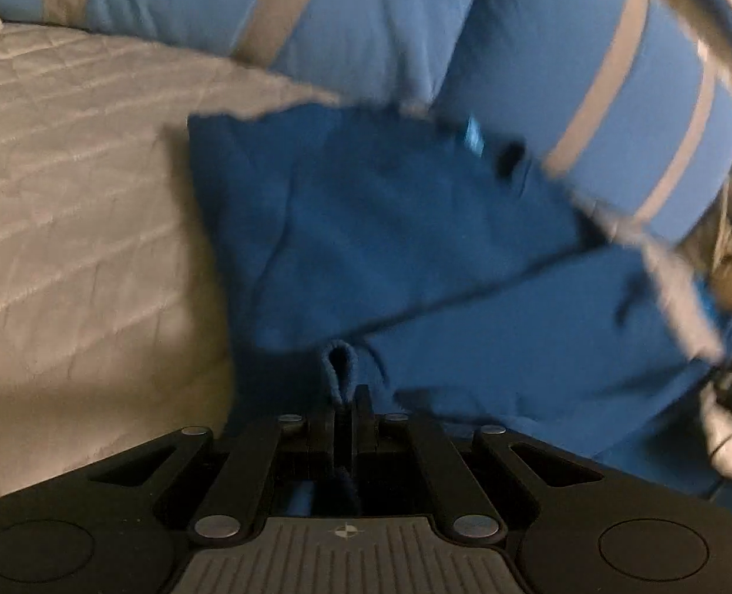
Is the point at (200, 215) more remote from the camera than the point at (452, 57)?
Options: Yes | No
No
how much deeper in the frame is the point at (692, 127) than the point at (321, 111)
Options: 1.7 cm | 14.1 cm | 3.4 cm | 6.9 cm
14.1 cm
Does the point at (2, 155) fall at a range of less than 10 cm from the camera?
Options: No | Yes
No
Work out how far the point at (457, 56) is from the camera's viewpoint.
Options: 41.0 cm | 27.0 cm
41.0 cm
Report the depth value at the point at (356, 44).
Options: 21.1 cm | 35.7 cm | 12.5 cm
35.7 cm
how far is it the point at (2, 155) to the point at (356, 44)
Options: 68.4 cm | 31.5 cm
31.5 cm
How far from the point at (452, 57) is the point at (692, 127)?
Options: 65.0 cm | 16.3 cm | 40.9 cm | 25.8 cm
40.9 cm
